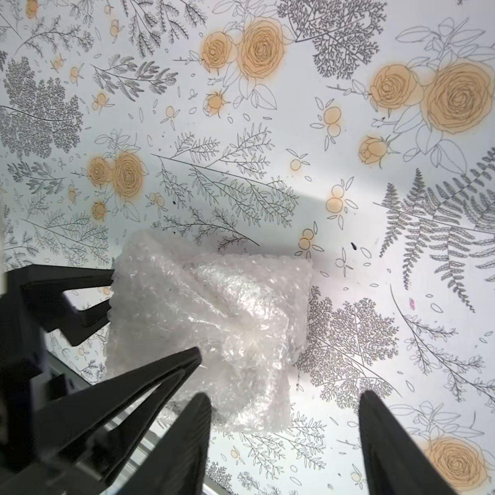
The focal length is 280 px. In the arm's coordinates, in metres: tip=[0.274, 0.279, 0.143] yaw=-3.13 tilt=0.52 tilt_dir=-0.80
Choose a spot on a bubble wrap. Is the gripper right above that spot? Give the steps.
Bubble wrap: pixel (223, 303)
Where the gripper would land: (344, 303)
Offset right in the picture: about -0.071 m
Offset up in the picture: about 0.008 m
Picture right, in the arm's axes = (cos(yaw), sin(yaw)) = (cos(-3.13), sin(-3.13)) = (-1.000, -0.012)
Picture up, in the arm's axes = (-sin(yaw), cos(yaw)) = (0.012, -1.000)
Move = offset right * picture right + offset up * picture up = -0.071 * (-1.000, -0.012) + 0.008 * (0.012, -1.000) = (0.071, -0.007) m
New position = tip + move = (0.274, 0.279) + (0.071, -0.007) = (0.345, 0.272) m
Length of the move = sqrt(0.071^2 + (-0.007)^2) = 0.071 m
Lined up (within 0.02 m)? 0.071 >= 0.02, so no
